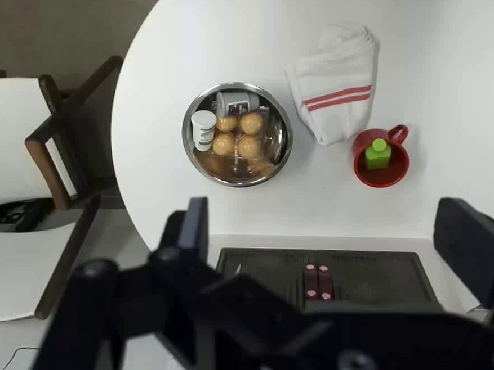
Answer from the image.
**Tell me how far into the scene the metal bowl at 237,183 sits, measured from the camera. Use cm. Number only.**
78.2

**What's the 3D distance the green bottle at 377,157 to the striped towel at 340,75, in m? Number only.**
0.160

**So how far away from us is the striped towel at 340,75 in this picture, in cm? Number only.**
73.4

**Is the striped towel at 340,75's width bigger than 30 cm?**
Nope.

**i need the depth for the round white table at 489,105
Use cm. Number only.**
72.8

